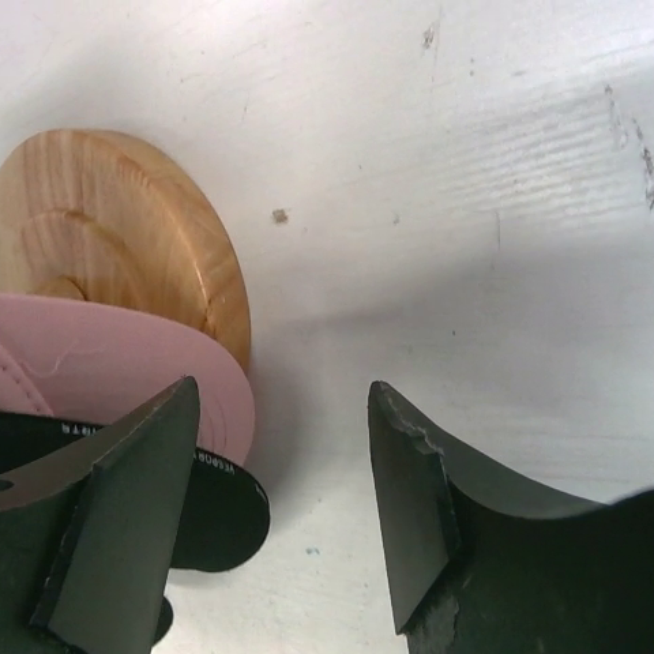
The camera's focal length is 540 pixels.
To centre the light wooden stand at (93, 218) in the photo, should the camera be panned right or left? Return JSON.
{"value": "left"}
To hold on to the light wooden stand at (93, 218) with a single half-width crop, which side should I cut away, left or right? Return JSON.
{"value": "right"}
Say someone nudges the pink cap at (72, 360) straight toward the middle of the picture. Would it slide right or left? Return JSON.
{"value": "right"}
